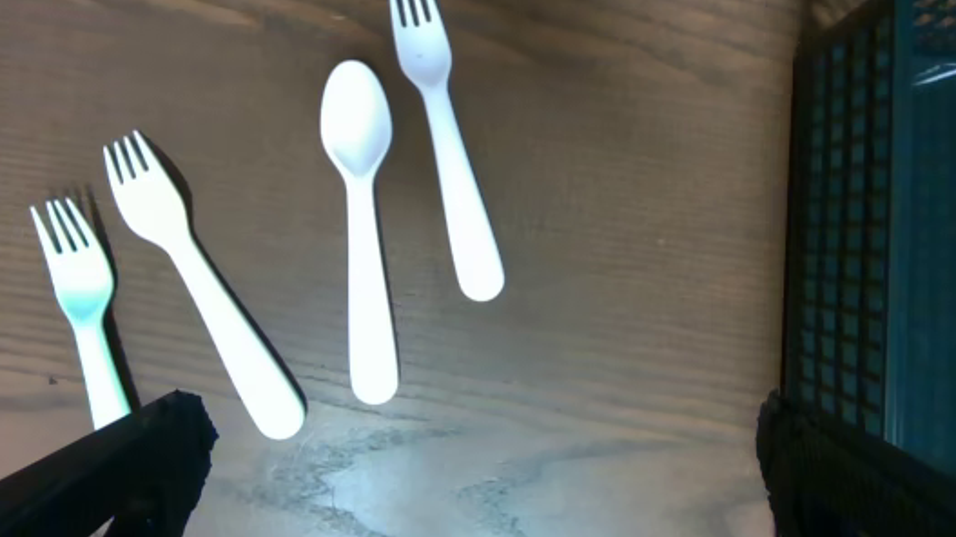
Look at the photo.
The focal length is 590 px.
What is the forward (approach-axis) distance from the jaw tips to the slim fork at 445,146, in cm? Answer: Close to 20.1 cm.
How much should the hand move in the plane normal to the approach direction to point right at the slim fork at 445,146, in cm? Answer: The gripper should go 1.6 cm left and 2.2 cm down.
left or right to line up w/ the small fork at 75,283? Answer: It's left for the small fork at 75,283.
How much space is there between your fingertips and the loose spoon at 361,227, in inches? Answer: 7.8 in from the fingertips.
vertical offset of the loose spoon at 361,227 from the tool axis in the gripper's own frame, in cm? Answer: Move 5.6 cm down.
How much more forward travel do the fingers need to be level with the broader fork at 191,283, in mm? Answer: 162 mm more.
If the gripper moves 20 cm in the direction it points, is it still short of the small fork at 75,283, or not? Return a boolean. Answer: False
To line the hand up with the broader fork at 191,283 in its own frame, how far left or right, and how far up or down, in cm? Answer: You'd move 13.4 cm left and 7.6 cm down.
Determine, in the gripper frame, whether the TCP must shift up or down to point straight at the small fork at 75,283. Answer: Move down.
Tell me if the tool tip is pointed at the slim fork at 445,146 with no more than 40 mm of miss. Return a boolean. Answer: True
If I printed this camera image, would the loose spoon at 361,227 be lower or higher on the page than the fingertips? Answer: In the camera image, the loose spoon at 361,227 appears higher than the fingertips.
